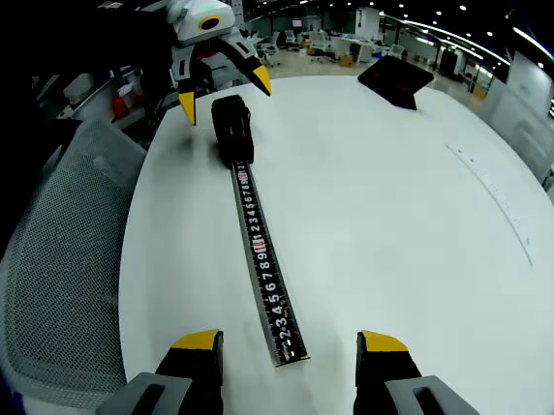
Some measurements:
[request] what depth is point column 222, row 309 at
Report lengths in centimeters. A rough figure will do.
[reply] Estimated at 15cm.
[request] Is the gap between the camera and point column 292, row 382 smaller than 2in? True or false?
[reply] False
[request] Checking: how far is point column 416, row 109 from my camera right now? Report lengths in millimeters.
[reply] Around 399mm.
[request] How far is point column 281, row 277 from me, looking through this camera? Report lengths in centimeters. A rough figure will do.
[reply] It's 16cm away.
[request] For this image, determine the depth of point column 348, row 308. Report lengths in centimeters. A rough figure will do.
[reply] The depth is 15cm.
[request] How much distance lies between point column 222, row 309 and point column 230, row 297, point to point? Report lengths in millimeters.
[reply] approx 13mm
